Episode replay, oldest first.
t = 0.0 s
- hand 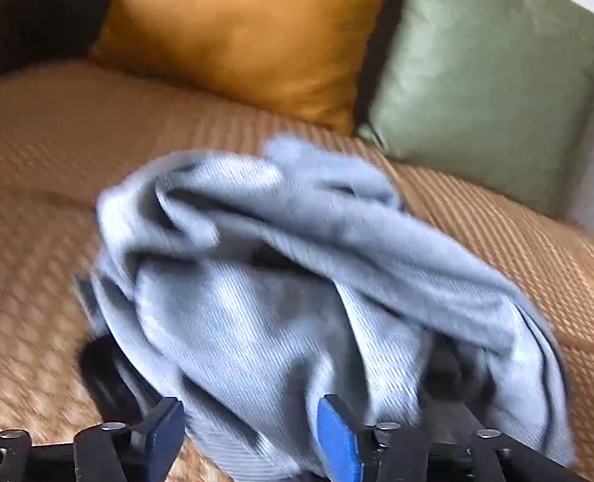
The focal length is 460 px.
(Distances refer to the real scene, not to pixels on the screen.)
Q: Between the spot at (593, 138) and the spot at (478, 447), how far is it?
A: 36.5 in
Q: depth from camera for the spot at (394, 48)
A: 26.2 in
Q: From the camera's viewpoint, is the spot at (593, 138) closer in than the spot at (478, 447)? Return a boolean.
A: false
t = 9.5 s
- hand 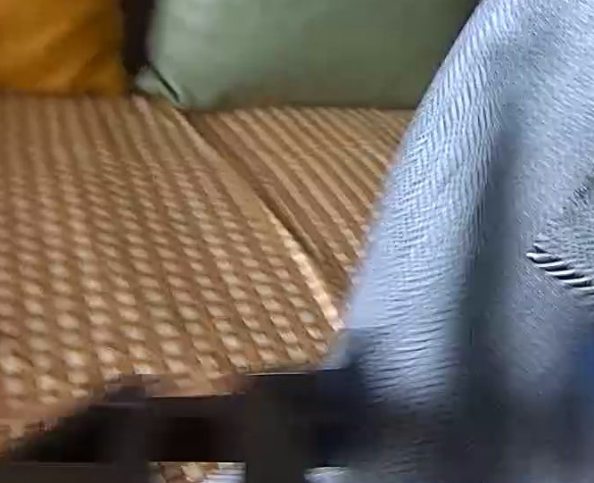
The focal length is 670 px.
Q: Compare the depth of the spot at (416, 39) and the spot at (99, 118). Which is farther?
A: the spot at (416, 39)
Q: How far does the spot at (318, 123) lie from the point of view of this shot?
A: 26.5 in
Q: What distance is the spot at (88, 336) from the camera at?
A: 14.6 in
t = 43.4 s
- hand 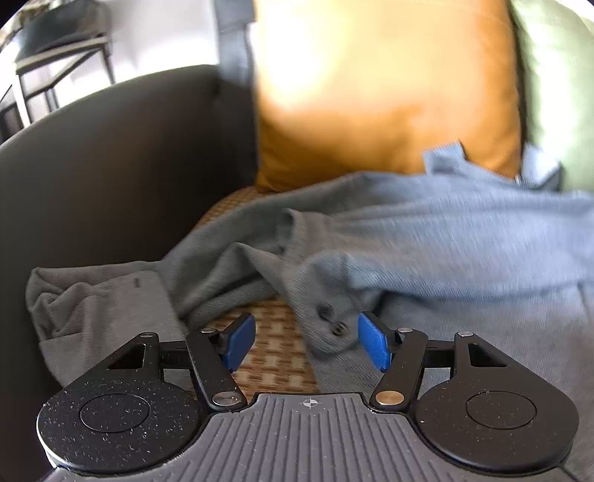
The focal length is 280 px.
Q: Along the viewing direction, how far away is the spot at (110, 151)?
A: 9.5 in
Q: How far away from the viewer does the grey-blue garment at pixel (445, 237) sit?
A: 8.7 in
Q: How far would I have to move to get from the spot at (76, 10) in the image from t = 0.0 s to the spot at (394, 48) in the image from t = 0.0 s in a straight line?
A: 21.5 in
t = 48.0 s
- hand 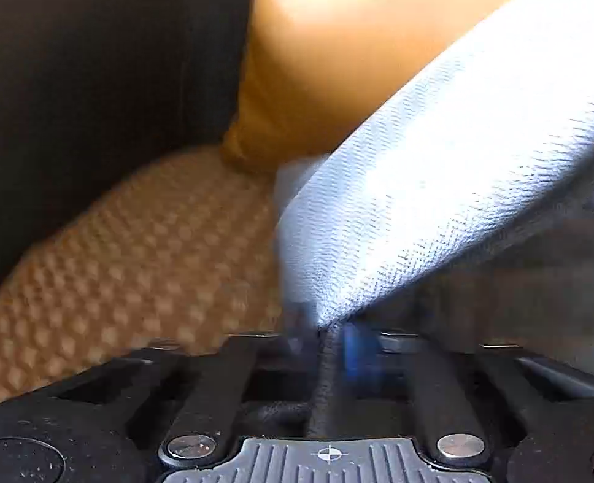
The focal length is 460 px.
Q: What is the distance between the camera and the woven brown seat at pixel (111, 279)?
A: 11.0 in
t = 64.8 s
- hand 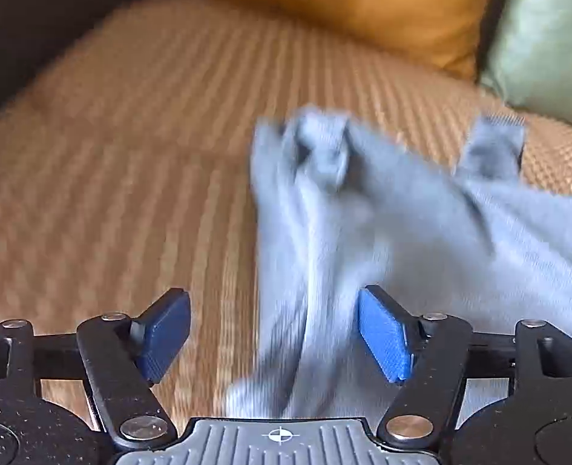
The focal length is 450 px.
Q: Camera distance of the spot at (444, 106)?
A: 20.5 in
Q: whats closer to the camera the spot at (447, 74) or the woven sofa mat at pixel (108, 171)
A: the woven sofa mat at pixel (108, 171)
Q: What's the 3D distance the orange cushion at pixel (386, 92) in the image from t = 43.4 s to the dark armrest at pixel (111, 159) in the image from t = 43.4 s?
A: 12.8 in
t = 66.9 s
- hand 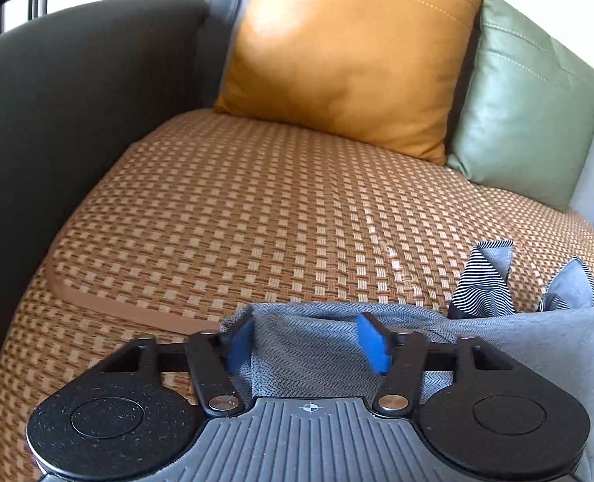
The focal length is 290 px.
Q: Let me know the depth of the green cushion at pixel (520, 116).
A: 16.0 in
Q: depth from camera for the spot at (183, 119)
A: 17.1 in
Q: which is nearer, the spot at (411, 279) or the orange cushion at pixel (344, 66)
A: the spot at (411, 279)
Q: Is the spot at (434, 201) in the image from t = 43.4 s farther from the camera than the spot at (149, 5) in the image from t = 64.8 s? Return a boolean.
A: false
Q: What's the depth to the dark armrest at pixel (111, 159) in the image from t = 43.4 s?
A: 9.5 in
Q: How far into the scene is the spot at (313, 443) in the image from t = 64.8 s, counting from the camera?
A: 2.4 in
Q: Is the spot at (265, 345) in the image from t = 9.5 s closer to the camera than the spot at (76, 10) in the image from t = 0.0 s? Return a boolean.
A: true
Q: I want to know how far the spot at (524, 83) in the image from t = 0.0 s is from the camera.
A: 24.8 in
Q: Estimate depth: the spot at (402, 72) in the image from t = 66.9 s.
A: 15.3 in
